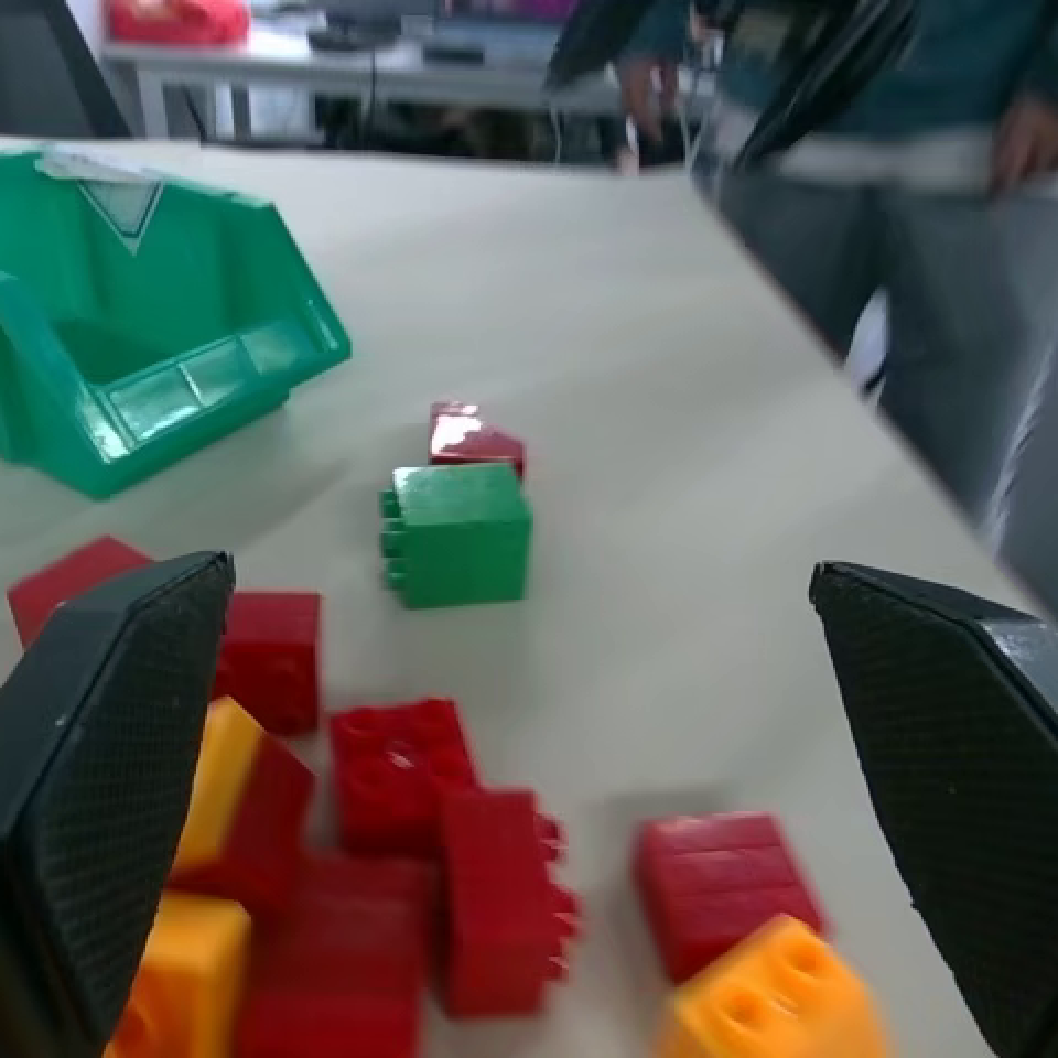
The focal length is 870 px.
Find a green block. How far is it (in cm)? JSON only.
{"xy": [455, 538], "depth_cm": 26.2}
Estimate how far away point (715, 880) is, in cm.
17.8
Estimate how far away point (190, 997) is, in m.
0.136
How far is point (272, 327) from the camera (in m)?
0.353
